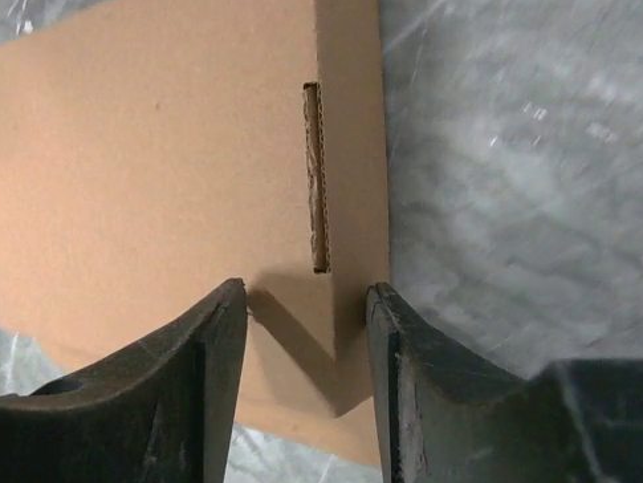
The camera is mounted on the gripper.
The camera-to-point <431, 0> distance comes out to fourteen centimetres.
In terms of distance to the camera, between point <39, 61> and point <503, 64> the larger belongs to point <39, 61>.
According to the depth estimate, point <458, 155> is fifteen centimetres from the camera.
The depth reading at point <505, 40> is thirteen centimetres.
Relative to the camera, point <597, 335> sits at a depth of thirteen centimetres.
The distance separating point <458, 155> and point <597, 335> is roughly six centimetres.
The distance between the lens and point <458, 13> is fourteen centimetres.
